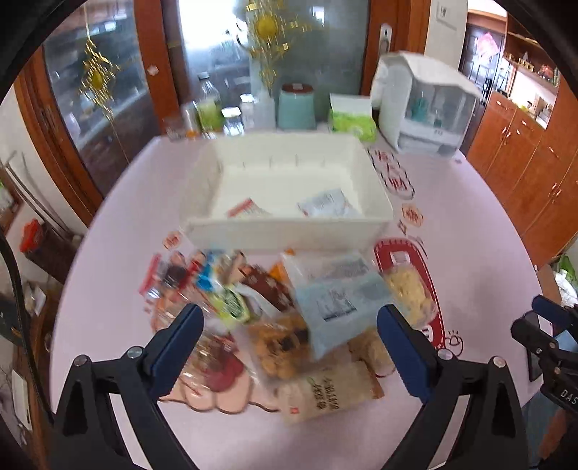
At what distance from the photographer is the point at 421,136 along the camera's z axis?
462mm

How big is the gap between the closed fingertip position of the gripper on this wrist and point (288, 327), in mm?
121

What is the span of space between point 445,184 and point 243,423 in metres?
0.66

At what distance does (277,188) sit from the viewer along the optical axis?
433mm

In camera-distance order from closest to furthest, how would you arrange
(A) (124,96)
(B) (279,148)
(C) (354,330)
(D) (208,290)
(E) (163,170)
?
(C) (354,330) < (D) (208,290) < (B) (279,148) < (E) (163,170) < (A) (124,96)

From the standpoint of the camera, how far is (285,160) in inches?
18.19

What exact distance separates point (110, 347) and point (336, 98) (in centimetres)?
77.2

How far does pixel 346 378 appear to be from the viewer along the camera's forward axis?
0.22 metres

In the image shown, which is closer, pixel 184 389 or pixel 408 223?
pixel 184 389

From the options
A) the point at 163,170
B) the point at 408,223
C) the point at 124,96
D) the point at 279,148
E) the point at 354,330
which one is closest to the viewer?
the point at 354,330

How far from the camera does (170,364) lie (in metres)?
0.07

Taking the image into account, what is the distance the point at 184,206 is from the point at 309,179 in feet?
0.84

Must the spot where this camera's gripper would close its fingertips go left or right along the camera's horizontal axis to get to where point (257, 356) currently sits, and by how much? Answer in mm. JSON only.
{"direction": "left", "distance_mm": 33}

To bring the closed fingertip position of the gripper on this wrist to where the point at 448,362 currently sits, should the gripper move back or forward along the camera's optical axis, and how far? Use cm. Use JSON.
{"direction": "back", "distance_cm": 7.2}

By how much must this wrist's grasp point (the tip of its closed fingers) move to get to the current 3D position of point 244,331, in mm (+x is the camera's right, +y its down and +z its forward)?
(-51, 67, 115)

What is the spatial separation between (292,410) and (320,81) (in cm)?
77.9

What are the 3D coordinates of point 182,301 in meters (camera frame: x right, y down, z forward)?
(-0.154, 0.083, 0.294)

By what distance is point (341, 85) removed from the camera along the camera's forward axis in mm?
552

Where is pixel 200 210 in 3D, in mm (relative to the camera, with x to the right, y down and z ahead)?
(-152, -59, 364)

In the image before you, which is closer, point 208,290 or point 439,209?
point 208,290

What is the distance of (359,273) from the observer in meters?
0.27

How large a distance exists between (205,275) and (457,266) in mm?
432

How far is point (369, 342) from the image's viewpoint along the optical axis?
0.779ft

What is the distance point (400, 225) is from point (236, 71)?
0.61 meters

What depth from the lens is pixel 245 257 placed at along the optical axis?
0.34 meters

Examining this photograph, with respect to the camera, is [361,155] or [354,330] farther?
[361,155]

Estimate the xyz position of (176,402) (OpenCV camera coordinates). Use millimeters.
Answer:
(-146, 208, 211)
